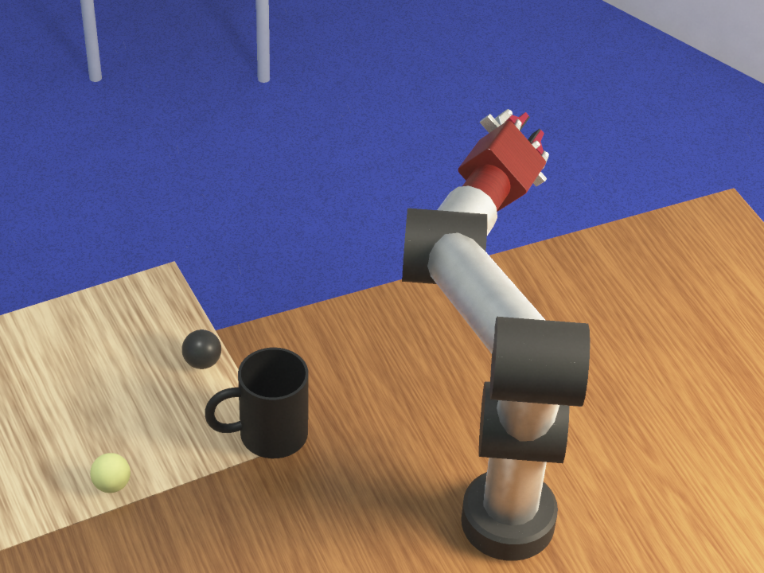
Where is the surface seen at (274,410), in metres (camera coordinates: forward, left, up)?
(1.572, 0.107, -0.124)

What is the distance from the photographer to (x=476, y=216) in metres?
1.51

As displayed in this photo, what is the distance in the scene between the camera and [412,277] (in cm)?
150.9

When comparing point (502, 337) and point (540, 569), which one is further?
point (540, 569)

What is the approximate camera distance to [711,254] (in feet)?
6.14

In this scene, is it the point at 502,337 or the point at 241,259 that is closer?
the point at 502,337

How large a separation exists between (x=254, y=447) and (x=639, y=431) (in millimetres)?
408

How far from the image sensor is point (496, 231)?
325.1 centimetres

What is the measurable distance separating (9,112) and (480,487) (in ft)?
7.18

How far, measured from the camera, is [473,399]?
169.6 cm

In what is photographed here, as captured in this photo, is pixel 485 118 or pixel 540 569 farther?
pixel 485 118

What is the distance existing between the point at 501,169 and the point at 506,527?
35.9cm

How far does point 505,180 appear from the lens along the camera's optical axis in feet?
5.23

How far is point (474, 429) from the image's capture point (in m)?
1.67

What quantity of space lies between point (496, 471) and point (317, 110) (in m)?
2.11

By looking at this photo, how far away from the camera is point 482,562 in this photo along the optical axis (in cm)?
154.5

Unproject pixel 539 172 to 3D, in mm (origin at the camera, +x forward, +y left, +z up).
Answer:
(1627, -163, 118)
